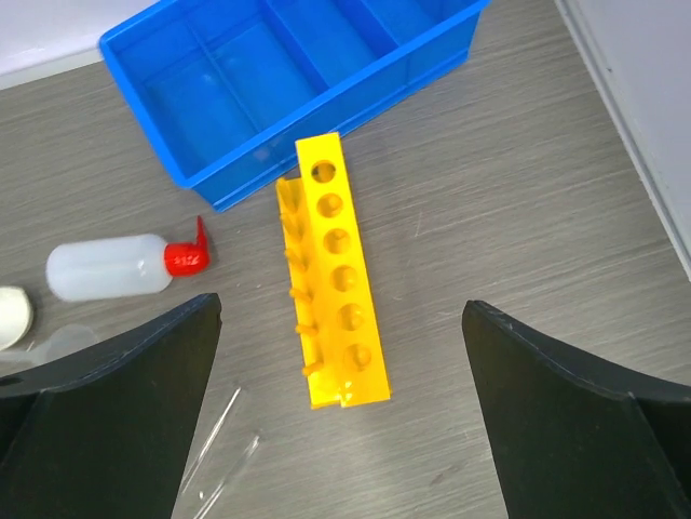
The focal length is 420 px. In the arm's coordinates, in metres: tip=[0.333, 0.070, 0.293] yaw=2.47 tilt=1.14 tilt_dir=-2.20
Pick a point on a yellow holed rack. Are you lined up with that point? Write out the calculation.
Yellow holed rack: at (343, 370)
Spot straight below the gripper: (366, 344)
Error right in the picture ≈ -0.018 m
Error up in the picture ≈ -0.019 m
Picture right, in the arm's axes = (cos(yaw), sin(yaw)) = (cos(2.47), sin(2.47)) = (-0.783, 0.622)
Picture up, in the arm's axes = (-sin(yaw), cos(yaw)) = (-0.622, -0.783)
Move = error right × picture right + error up × picture up = -0.018 × (-0.783, 0.622) + (-0.019) × (-0.622, -0.783) = (0.026, 0.004) m
Goal = tip + move = (0.333, 0.070) + (0.026, 0.004) = (0.359, 0.074) m
Length of the move = √(0.026² + 0.004²) = 0.026 m
Lined up (within 0.02 m)? 0.026 ≥ 0.02, so no
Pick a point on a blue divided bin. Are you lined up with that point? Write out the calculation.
Blue divided bin: at (235, 94)
Spot straight below the gripper: (366, 344)
Error right in the picture ≈ -0.143 m
Error up in the picture ≈ 0.266 m
Picture right, in the arm's axes = (cos(yaw), sin(yaw)) = (cos(2.47), sin(2.47)) = (-0.783, 0.622)
Picture up, in the arm's axes = (-sin(yaw), cos(yaw)) = (-0.622, -0.783)
Move = error right × picture right + error up × picture up = -0.143 × (-0.783, 0.622) + 0.266 × (-0.622, -0.783) = (-0.053, -0.297) m
Goal = tip + move = (0.333, 0.070) + (-0.053, -0.297) = (0.280, -0.227) m
Length of the move = √((-0.053)² + (-0.297)²) = 0.302 m
Lined up (within 0.02 m)? 0.302 ≥ 0.02, so no
